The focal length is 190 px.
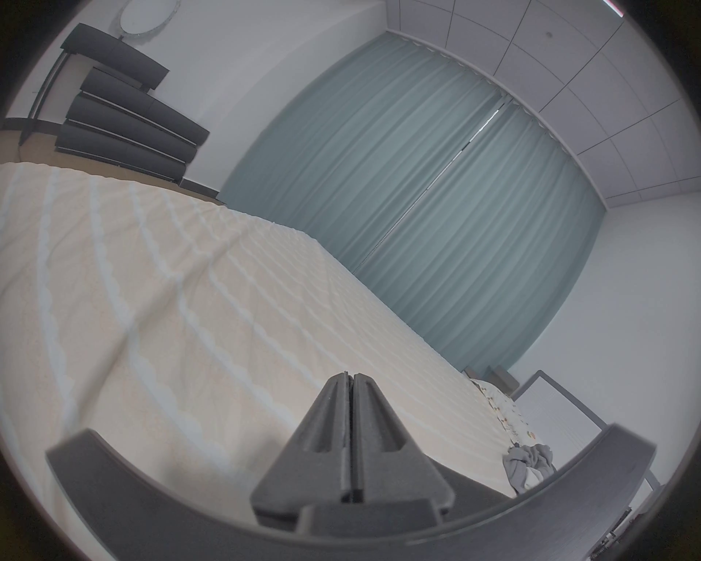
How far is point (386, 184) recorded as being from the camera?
4.529 ft

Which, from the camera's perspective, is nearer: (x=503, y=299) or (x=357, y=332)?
(x=357, y=332)

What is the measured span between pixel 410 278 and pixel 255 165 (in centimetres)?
176.9

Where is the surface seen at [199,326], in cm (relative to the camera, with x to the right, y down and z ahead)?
(-16.4, 5.0, 16.9)

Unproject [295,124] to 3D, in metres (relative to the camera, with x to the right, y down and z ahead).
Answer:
(-0.509, -1.453, 1.424)

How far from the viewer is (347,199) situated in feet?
4.736

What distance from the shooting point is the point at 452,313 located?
1399 mm

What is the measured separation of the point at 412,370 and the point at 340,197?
1.348m

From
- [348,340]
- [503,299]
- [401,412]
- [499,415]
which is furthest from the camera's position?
[503,299]

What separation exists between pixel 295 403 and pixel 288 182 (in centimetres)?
173.5

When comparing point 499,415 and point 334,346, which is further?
point 499,415

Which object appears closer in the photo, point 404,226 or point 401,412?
point 401,412

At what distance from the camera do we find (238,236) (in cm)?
40.0

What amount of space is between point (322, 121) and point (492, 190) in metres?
1.589

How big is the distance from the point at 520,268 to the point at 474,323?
24.99 inches

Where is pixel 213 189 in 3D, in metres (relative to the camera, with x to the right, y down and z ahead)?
(-1.435, -0.957, 1.601)

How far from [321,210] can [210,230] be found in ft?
4.113

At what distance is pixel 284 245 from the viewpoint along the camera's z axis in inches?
24.62

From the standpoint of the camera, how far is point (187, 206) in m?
0.311

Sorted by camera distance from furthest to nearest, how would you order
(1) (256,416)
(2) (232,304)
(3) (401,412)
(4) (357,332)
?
1. (4) (357,332)
2. (3) (401,412)
3. (2) (232,304)
4. (1) (256,416)

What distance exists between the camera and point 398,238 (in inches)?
55.32

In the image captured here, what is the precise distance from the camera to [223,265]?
28.7cm

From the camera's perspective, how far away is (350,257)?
1.477 metres
